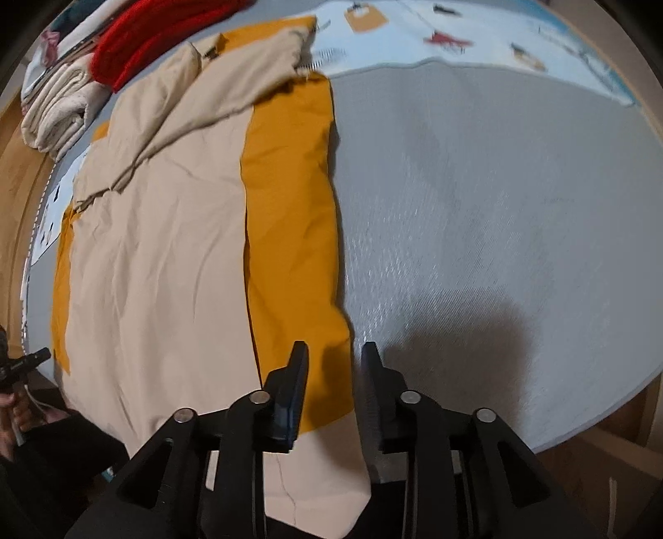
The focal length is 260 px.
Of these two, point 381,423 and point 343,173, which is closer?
point 381,423

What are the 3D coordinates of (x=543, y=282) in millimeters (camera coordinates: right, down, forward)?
(156, 1, 140)

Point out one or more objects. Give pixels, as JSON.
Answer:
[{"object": "red garment", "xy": [162, 37]}, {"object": "light-blue patterned sheet", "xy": [456, 37]}]

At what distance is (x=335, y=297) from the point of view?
0.562 ft

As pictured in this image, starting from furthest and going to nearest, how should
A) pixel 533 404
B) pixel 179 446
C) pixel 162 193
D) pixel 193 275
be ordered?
pixel 162 193, pixel 193 275, pixel 533 404, pixel 179 446

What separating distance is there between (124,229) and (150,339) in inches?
6.03

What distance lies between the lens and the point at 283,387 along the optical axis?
0.279 feet

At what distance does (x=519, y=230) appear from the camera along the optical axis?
0.151 m

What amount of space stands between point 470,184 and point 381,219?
0.259 feet

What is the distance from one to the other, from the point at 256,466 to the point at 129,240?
30.7 centimetres

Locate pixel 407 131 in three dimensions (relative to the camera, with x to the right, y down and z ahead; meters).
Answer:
(0.065, -0.129, 0.186)

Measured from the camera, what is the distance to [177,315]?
0.202 meters

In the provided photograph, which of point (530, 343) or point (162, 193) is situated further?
point (162, 193)

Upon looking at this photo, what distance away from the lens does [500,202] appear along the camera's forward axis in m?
0.159

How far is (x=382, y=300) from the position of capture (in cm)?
17.1

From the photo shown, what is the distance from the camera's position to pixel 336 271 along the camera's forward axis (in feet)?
0.571

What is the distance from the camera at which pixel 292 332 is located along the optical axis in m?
0.166

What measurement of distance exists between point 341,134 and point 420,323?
0.169 metres
